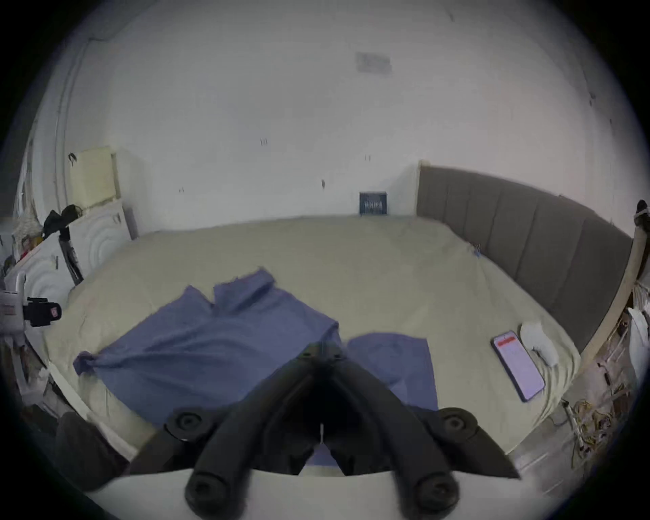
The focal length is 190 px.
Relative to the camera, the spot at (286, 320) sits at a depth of 37.6 centimetres.
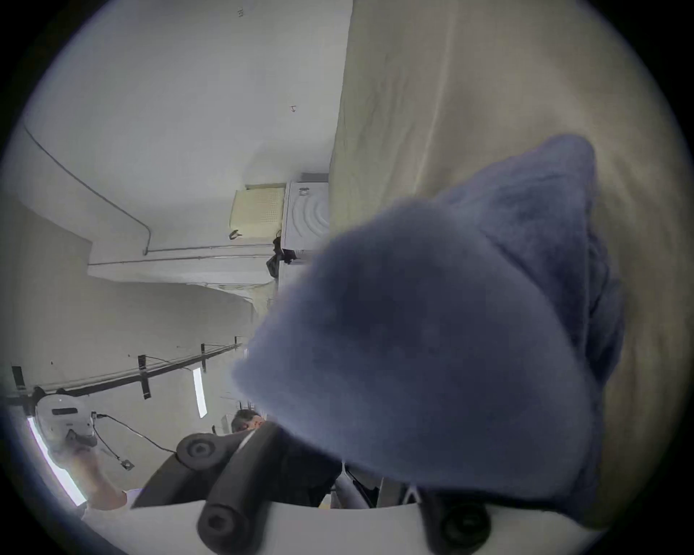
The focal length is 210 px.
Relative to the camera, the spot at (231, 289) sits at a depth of 330.0 centimetres.
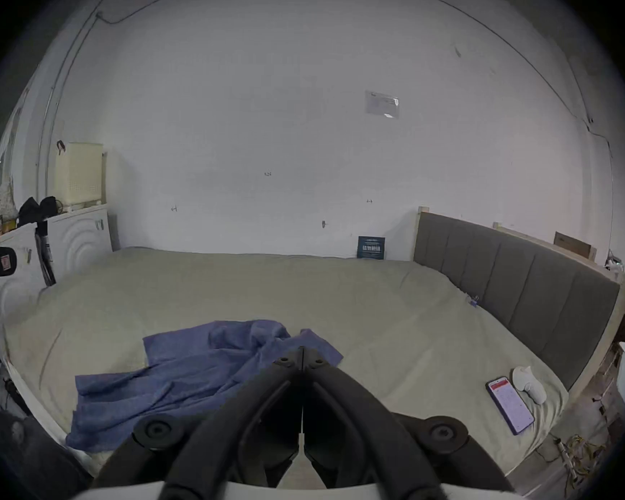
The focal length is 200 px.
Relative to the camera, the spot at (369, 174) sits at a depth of 114.3 centimetres.
